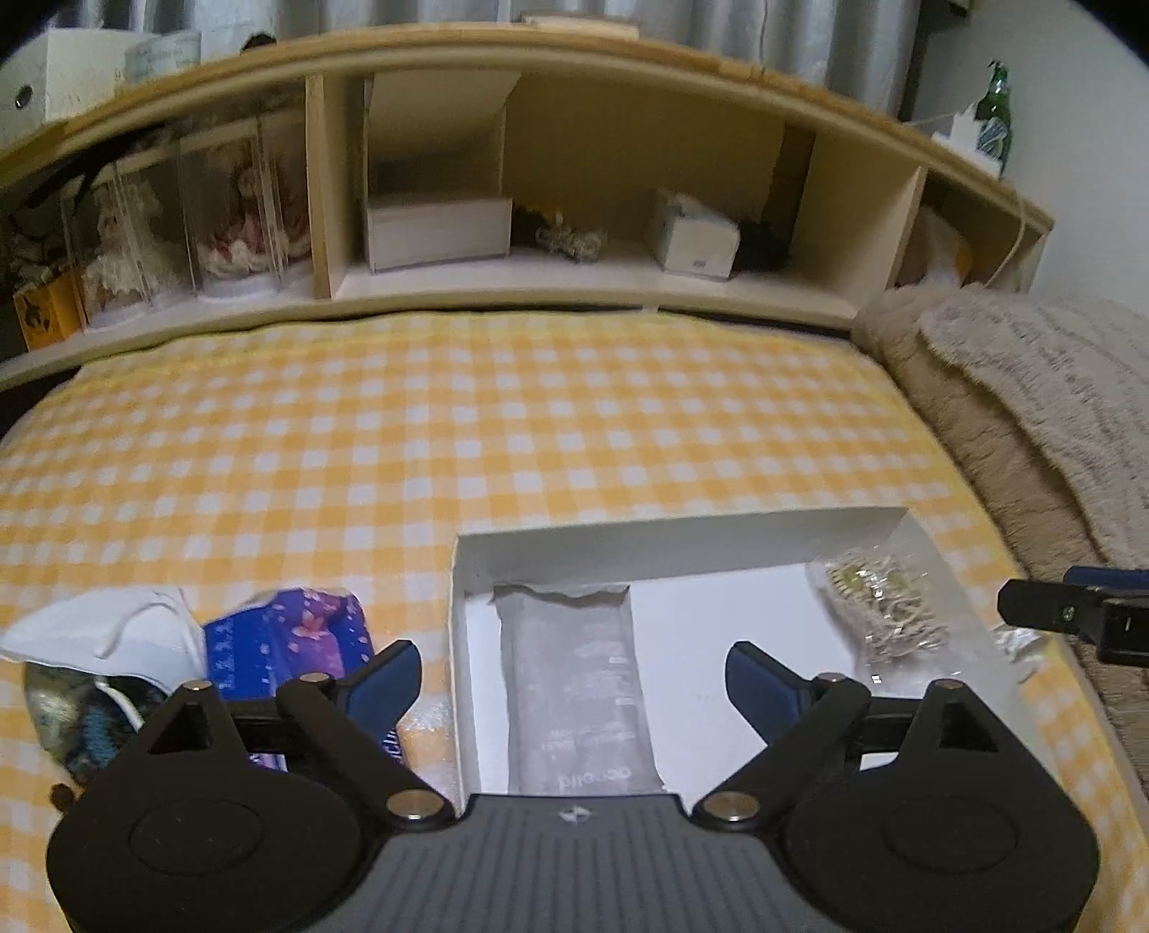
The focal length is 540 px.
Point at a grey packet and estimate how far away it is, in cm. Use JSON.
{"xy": [580, 736], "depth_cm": 23.5}
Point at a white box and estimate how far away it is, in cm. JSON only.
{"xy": [691, 237], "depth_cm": 58.3}
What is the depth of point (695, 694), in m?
0.278
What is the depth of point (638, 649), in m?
0.294
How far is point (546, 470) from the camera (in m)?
0.384
